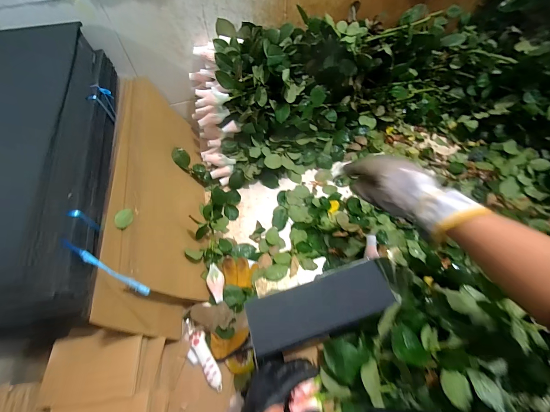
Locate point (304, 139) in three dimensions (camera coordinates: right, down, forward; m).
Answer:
(0.083, -0.190, 0.735)

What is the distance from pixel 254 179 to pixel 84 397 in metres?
0.558

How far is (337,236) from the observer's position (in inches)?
24.18

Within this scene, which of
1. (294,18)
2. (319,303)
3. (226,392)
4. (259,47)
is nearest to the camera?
(319,303)

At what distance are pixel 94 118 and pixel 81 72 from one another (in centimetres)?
11.6

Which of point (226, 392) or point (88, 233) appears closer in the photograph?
point (88, 233)

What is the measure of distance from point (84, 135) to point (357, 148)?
25.74 inches

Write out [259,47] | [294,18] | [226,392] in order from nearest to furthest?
[226,392] → [259,47] → [294,18]

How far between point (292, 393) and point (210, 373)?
0.200m

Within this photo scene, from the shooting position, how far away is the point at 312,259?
0.587 meters

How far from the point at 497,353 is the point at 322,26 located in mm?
768

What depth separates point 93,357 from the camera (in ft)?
1.312

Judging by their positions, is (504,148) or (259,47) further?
(504,148)

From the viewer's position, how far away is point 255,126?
68.5 cm

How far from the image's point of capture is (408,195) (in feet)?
1.230

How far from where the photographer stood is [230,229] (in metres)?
0.664

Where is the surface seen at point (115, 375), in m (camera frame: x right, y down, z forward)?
(-0.242, 0.257, 0.390)

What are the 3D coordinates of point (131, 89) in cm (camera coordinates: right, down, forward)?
(-36.1, -29.3, 64.4)

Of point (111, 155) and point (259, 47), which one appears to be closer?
point (111, 155)

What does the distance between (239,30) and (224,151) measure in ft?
1.002

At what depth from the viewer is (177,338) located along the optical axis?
49.0 centimetres

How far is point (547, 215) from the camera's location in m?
0.630

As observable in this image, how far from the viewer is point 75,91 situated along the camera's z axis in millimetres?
469
